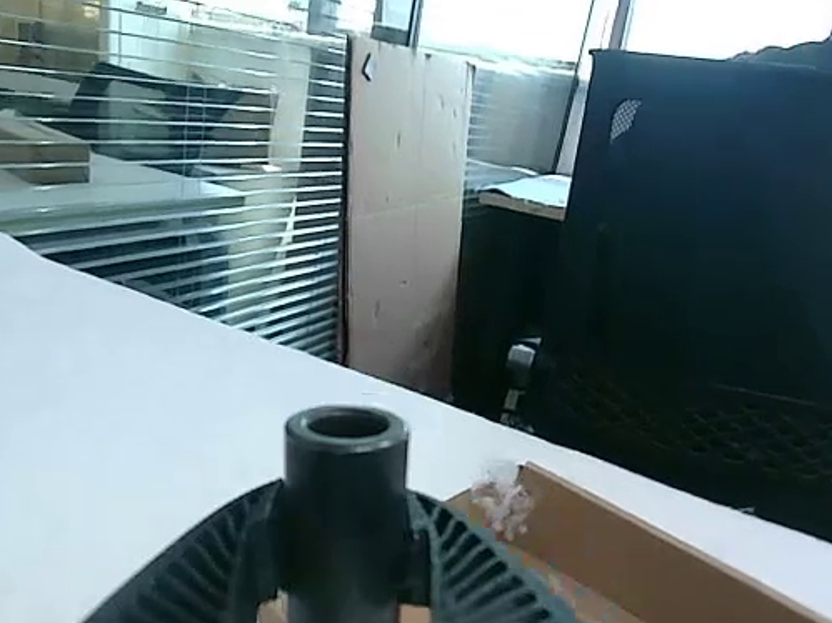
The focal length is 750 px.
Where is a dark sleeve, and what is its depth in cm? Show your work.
Position in the image: (347, 483)
Endpoints: (284, 533), (409, 531)
Size in pixels = sqrt((409 - 284)^2 + (533 - 531)^2) = 125 px
True size ≈ 1.9 cm
Depth = focal length * true size / size in pixels = 750 * 1.9 / 125 = 11.4 cm
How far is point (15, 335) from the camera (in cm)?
49.1
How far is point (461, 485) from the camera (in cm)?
37.8
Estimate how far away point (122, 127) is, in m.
1.024
